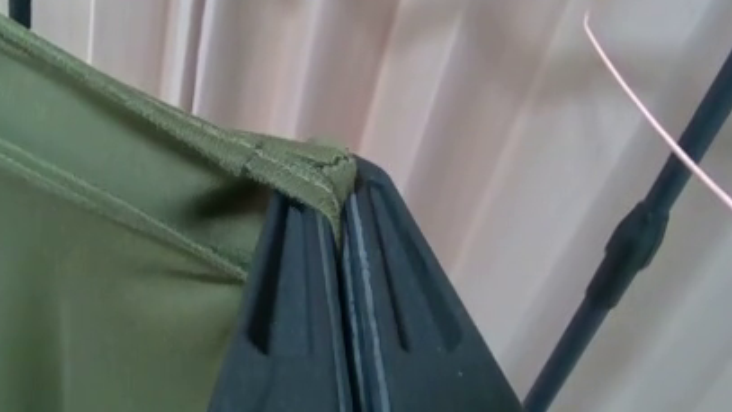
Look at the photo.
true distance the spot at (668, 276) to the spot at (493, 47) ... 37.6 cm
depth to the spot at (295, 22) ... 81.3 cm
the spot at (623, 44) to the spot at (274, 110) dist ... 46.9 cm
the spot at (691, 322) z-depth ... 83.3 cm
